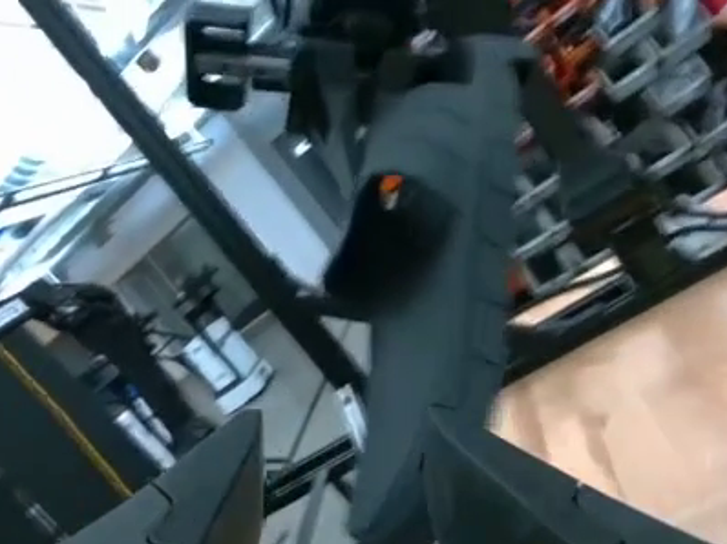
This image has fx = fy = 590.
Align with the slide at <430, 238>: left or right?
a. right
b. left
a.
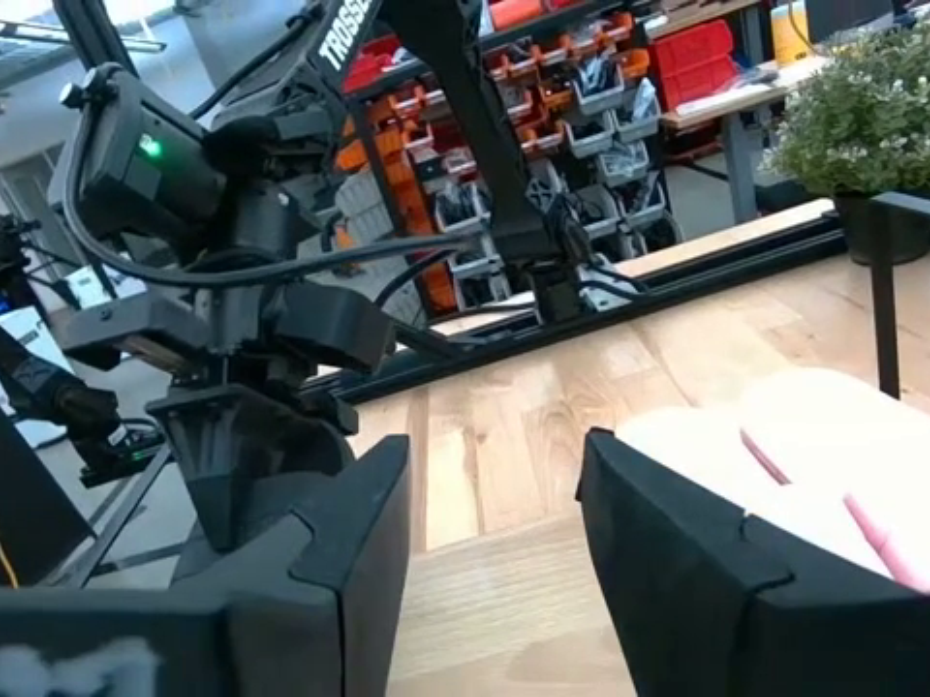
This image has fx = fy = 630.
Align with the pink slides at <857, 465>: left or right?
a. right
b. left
a.
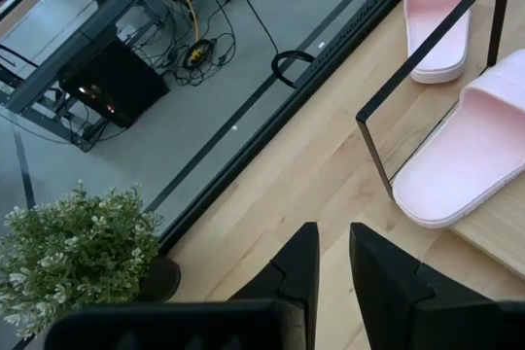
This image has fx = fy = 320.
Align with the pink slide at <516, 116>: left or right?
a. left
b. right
b.
